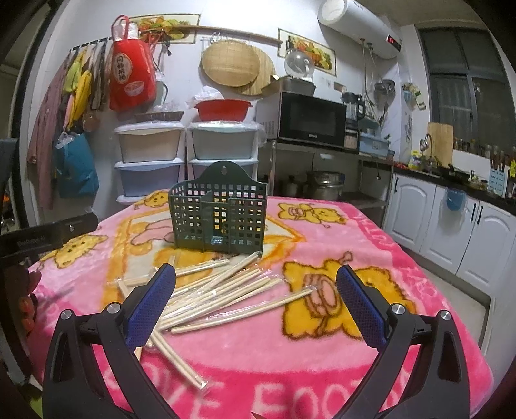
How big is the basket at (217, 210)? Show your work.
Actual span ≈ 17.3 cm
Edges: (217, 161), (217, 251)
Span in pixels = 251 − 161 = 90 px
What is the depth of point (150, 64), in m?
0.728
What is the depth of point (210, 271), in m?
0.300
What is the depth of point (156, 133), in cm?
74.6
